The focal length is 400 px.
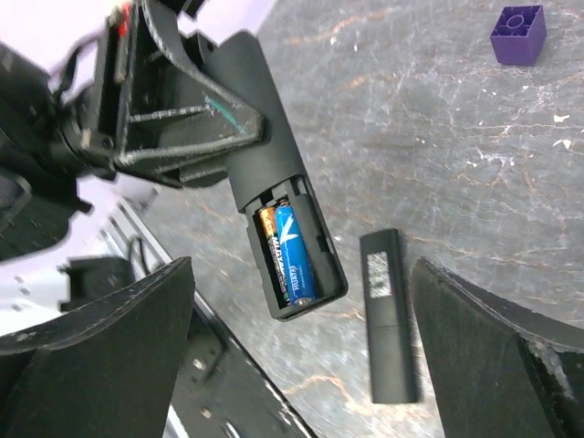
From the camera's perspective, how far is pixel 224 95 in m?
0.19

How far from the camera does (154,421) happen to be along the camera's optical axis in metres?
0.11

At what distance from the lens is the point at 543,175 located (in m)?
0.32

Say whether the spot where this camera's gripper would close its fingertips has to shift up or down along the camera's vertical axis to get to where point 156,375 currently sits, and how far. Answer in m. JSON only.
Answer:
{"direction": "down", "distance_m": 0.027}

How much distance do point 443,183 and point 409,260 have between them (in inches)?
3.13

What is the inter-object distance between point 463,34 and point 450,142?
130 mm

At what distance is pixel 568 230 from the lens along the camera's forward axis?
0.29m

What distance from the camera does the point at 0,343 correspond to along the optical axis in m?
0.07

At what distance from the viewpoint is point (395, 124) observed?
42.3 cm

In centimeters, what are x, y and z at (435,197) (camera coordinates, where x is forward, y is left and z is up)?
(36.6, -13.6, 2.0)

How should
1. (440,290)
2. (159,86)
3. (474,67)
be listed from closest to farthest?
(440,290), (159,86), (474,67)

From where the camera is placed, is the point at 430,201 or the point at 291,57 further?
the point at 291,57

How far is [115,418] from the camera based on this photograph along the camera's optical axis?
8.9cm

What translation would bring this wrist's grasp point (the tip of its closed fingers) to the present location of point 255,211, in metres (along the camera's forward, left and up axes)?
(0.034, 0.021, 0.021)

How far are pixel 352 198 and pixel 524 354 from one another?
35.7cm

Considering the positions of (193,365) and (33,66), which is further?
(193,365)

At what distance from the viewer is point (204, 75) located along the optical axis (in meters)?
0.22

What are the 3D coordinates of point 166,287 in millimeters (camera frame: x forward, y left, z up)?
(120, 37, -21)

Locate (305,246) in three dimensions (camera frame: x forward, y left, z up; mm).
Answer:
(165, -6, -12)

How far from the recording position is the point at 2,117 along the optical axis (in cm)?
24.5

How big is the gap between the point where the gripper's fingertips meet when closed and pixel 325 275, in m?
0.01

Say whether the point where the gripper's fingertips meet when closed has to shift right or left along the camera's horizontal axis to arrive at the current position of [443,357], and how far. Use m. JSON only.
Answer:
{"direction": "right", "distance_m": 0.040}

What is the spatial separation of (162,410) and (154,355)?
0.02 metres

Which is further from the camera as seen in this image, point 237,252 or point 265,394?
point 237,252

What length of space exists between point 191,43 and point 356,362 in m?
0.29

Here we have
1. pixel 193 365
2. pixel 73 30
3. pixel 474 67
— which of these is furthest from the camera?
pixel 73 30

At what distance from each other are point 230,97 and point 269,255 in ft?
0.26
